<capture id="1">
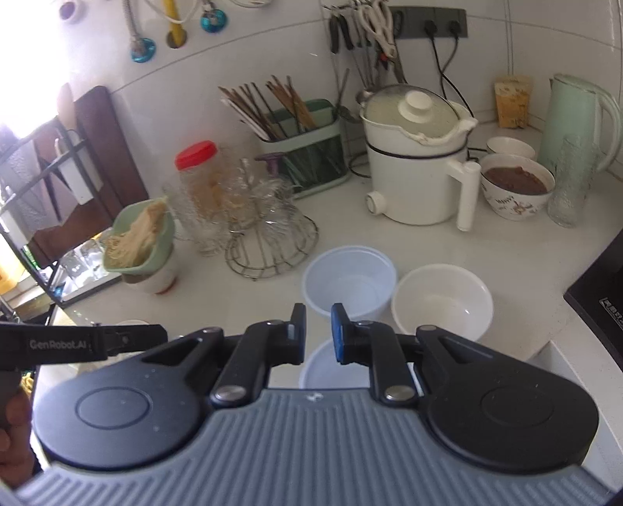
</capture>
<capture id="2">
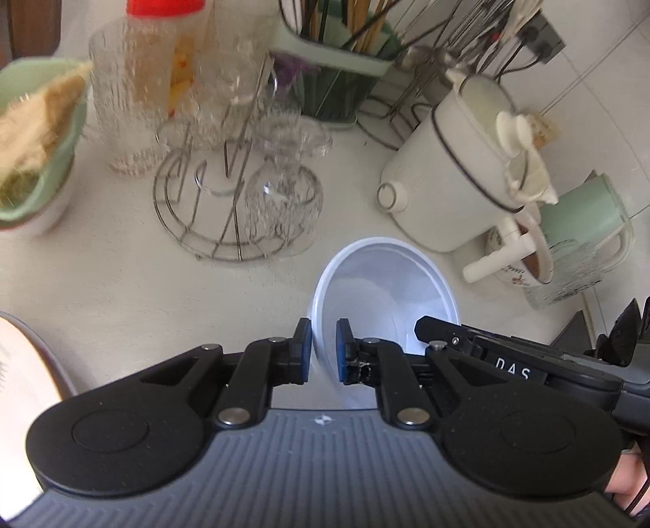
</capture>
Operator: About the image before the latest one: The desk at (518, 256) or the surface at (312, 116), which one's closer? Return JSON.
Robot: {"estimate": "desk at (518, 256)"}
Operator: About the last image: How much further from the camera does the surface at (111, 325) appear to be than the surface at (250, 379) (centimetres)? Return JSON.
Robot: {"estimate_cm": 13.7}
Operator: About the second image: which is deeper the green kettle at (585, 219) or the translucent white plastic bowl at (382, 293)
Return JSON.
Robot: {"estimate": "green kettle"}
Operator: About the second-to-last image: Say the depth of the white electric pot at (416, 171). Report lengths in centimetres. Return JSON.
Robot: {"estimate_cm": 39.6}
